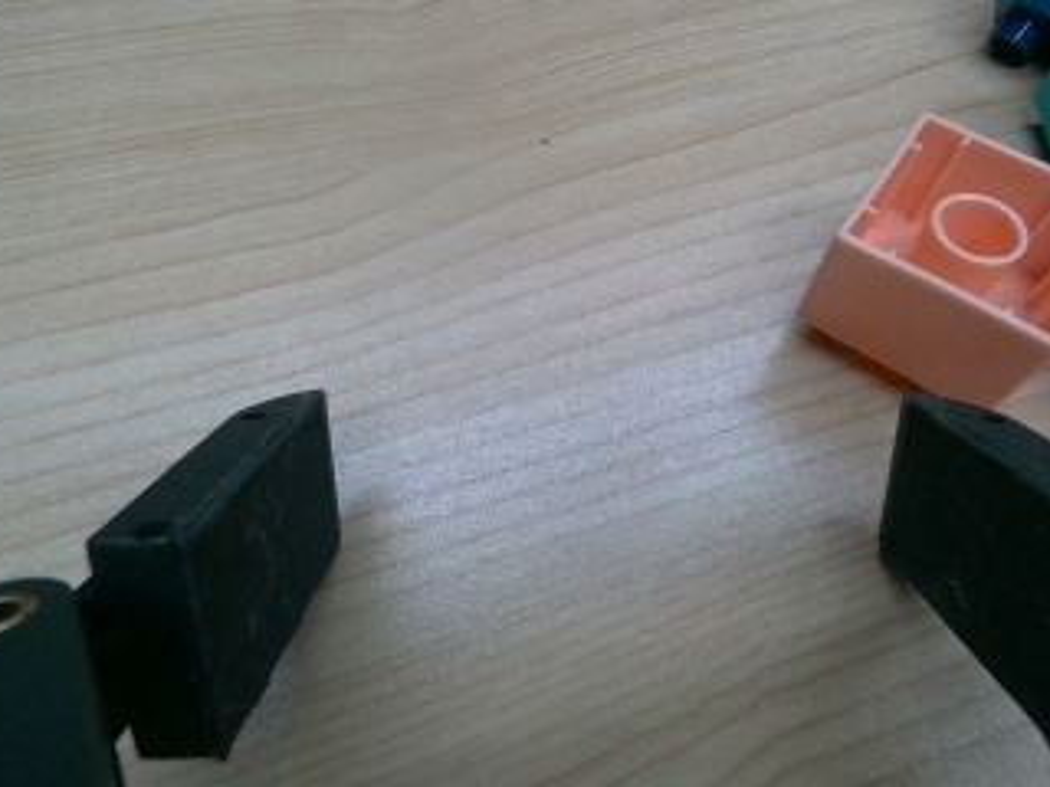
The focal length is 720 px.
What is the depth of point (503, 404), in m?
0.113
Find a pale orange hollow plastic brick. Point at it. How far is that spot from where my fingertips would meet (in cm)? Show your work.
Where the fingertips would meet: pixel (602, 441), depth: about 11.4 cm
Pale orange hollow plastic brick: pixel (969, 254), depth: about 9.8 cm
Ahead = object depth - fingertip depth = 9.8 - 11.4 = -1.6 cm
Right of the fingertips: about 5.0 cm
Down from the fingertips: about -2.7 cm
Distance = sqrt(ahead^2 + right^2 + down^2) = sqrt((-1.6)^2 + 5.0^2 + (-2.7)^2) = 5.9 cm
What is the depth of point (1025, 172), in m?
0.104
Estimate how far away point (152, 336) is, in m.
0.119
